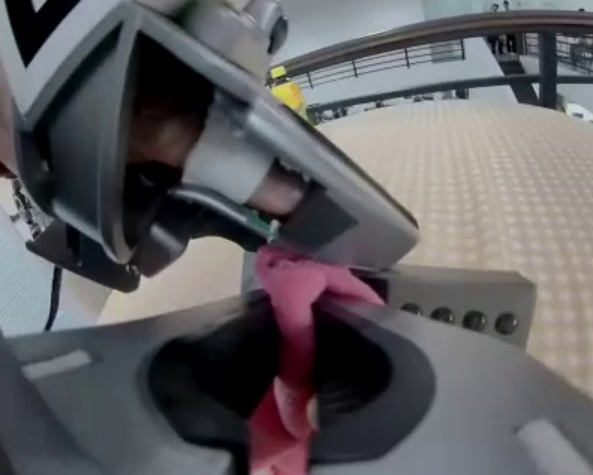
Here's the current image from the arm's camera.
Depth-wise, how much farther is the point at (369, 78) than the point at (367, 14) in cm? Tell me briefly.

The point at (369, 78) is farther by 159 centimetres.

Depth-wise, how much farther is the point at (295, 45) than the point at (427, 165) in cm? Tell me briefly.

The point at (295, 45) is farther by 478 centimetres.

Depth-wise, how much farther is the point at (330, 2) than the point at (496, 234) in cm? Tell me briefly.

The point at (330, 2) is farther by 360 centimetres.

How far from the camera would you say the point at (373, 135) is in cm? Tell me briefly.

I'd say 50 centimetres.

